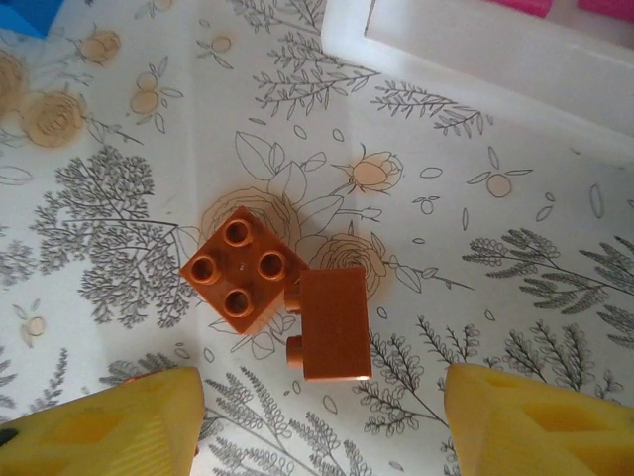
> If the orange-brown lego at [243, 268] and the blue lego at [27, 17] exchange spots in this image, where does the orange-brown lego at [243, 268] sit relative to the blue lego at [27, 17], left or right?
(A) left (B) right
(A)
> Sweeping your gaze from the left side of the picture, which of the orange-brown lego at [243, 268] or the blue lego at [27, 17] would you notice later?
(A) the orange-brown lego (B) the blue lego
(A)
